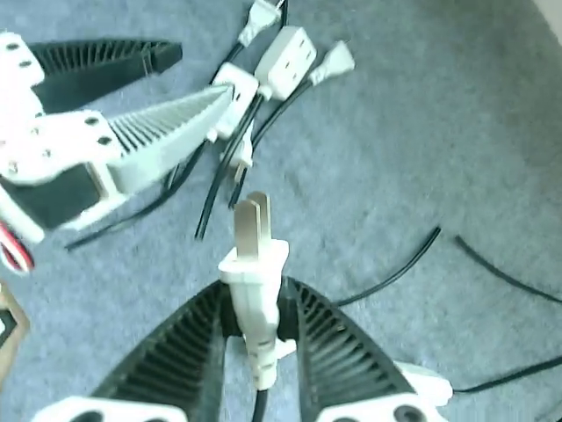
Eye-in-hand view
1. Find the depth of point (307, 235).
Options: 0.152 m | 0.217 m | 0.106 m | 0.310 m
0.310 m
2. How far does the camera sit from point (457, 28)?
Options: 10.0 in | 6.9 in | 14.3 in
14.3 in
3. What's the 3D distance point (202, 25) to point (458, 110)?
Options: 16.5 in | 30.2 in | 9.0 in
9.0 in
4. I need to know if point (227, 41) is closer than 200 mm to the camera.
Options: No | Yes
No
